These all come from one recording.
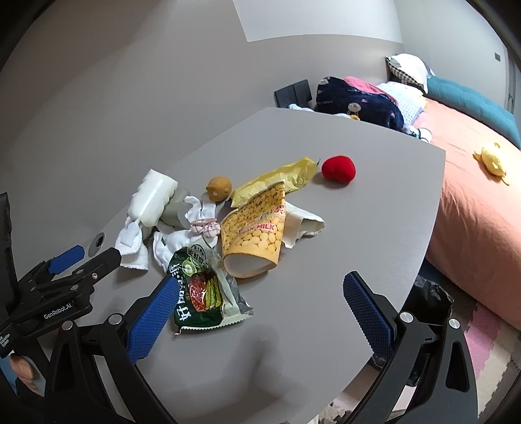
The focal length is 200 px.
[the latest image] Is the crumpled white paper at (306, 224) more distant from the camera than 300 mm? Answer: No.
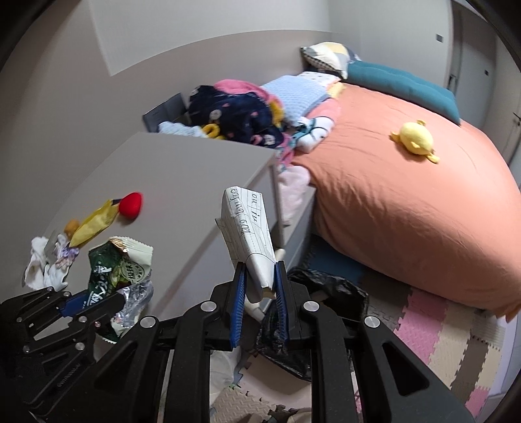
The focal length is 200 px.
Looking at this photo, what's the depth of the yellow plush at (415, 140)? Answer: Around 632 mm.
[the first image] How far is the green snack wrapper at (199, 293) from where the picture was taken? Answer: About 183 mm.
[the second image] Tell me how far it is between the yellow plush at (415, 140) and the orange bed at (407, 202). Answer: Roughly 337 mm in a straight line.
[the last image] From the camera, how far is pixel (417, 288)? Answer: Somewhere near 756 mm.
